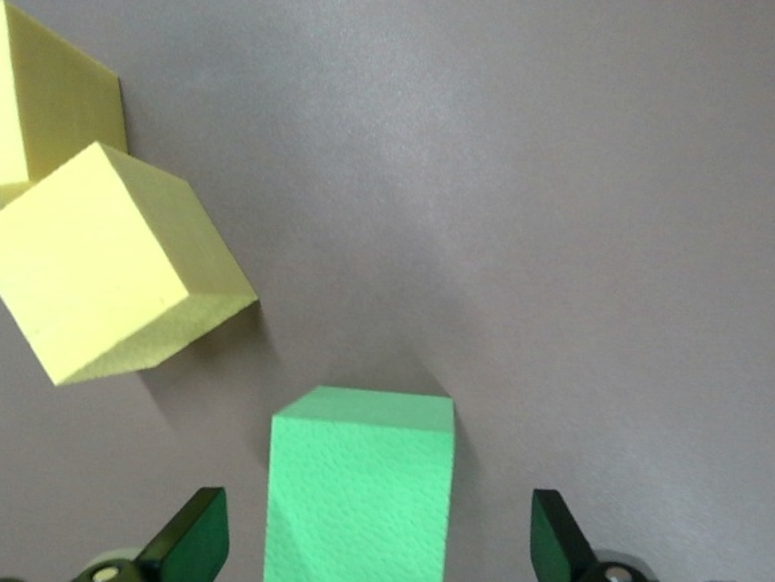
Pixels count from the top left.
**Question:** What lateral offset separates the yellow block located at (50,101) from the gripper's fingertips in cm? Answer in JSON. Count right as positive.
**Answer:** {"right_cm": -12.6}

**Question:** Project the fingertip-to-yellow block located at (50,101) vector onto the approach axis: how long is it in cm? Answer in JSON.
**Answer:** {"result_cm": 4.1}

